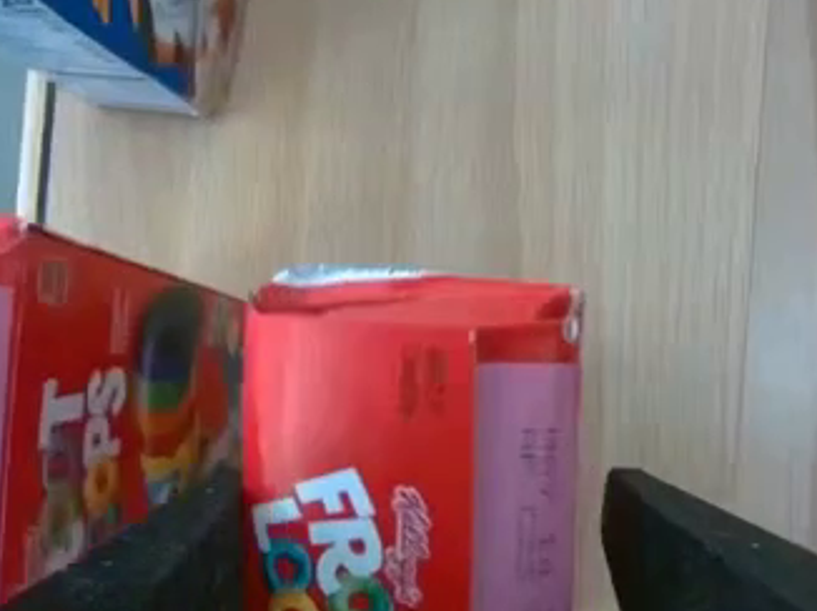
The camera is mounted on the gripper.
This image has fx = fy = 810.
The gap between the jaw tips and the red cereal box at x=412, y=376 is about 2.8 cm.
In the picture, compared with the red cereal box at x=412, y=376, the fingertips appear lower.
